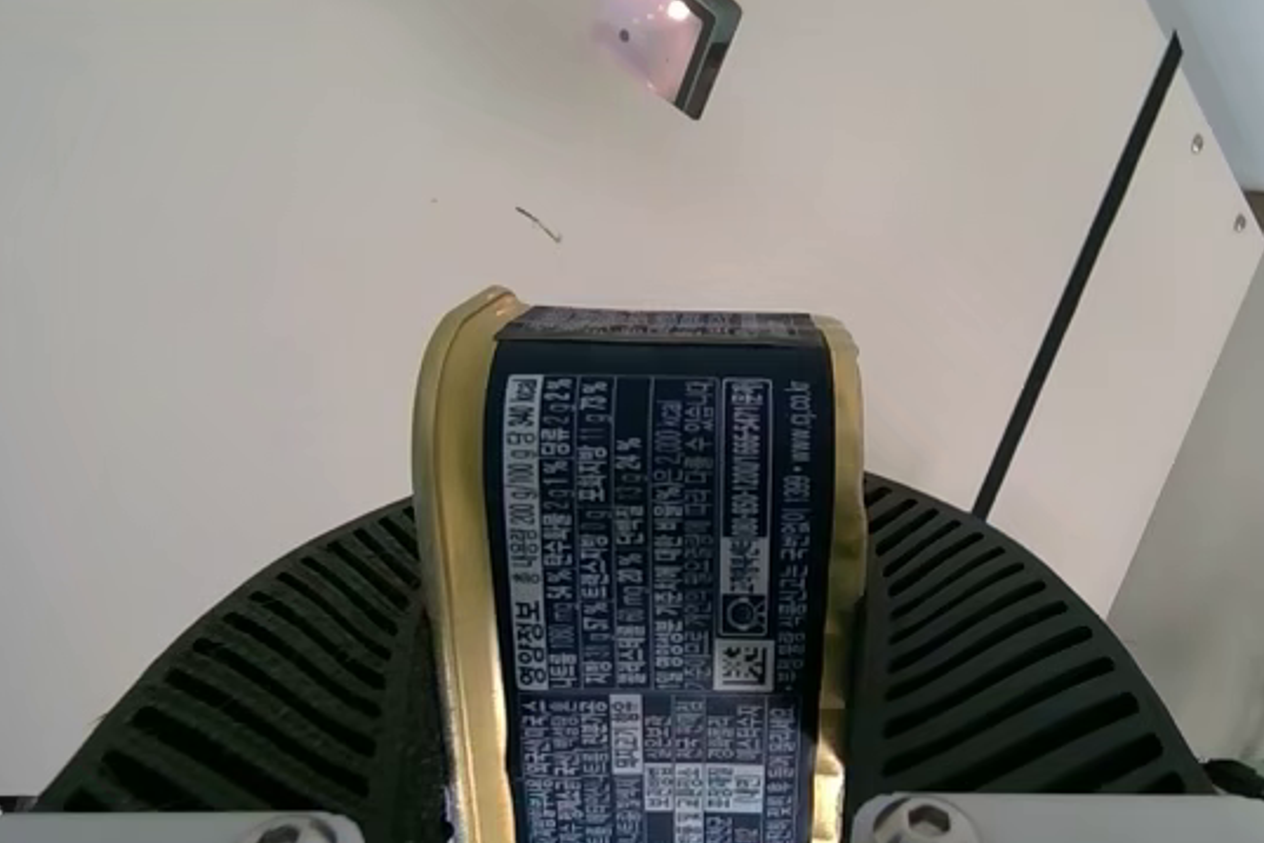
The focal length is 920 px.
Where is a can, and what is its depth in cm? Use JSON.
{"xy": [641, 479], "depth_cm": 9.9}
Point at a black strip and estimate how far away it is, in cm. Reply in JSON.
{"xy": [1138, 137], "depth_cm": 61.9}
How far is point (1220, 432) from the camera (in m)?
0.861
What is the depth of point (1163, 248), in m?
0.691
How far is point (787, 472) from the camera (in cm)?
10.0
